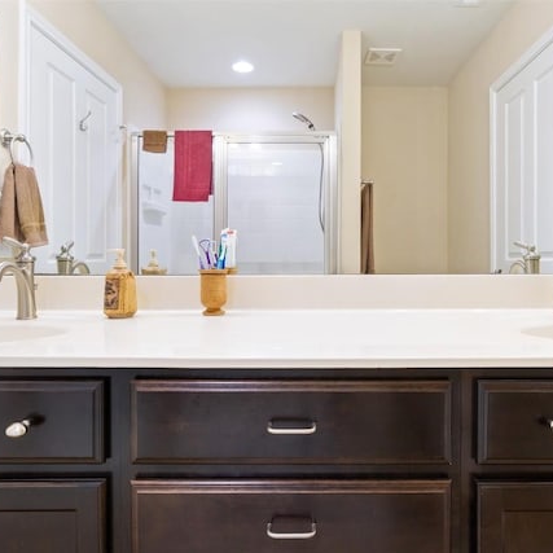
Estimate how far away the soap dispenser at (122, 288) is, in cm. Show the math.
Endpoints: (120, 249), (119, 318)
Actual size ≈ 18.9 cm
Size in pixels = √((120 − 119)² + (318 − 249)²) = 69 px
Focal length ≈ 420 px
Depth = focal length × actual size / size in pixels = 420 × 18.9 / 69 = 115.0 cm
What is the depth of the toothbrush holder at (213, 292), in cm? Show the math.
Endpoints: (213, 269), (213, 316)
Actual size ≈ 13.2 cm
Size in pixels = 316 − 269 = 47 px
Depth = focal length × actual size / size in pixels = 420 × 13.2 / 47 = 118.0 cm
